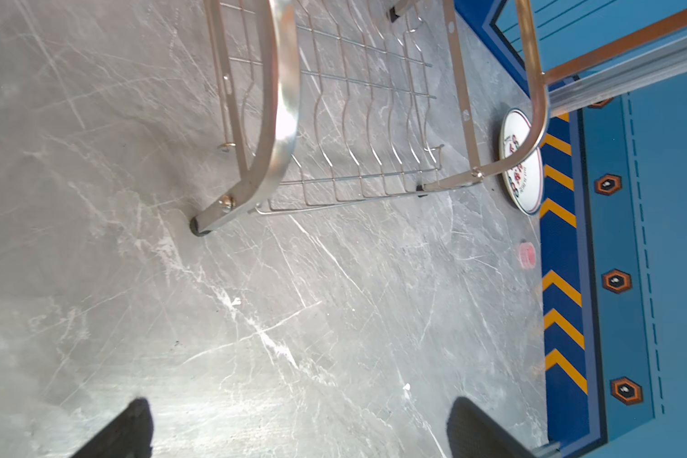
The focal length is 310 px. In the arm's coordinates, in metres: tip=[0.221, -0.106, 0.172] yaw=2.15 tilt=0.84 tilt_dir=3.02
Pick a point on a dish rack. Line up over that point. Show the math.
Dish rack: at (327, 47)
Where the gripper would land: (170, 342)
Offset right in the picture ~ 0.151 m
Offset up in the picture ~ 0.288 m
Picture right, in the arm's axes = (cos(yaw), sin(yaw)) = (cos(2.15), sin(2.15)) = (-0.547, 0.837)
Picture up, in the arm's axes = (-sin(yaw), cos(yaw)) = (-0.837, -0.547)
Move = offset right * picture right + offset up * picture up = 0.151 * (-0.547, 0.837) + 0.288 * (-0.837, -0.547) = (-0.324, -0.031) m
Target = tip + move = (0.221, -0.106) + (-0.324, -0.031) = (-0.103, -0.137) m
Length of the move = sqrt((-0.324)**2 + (-0.031)**2) = 0.325 m
Lined up already (within 0.02 m)? 0.325 >= 0.02, so no
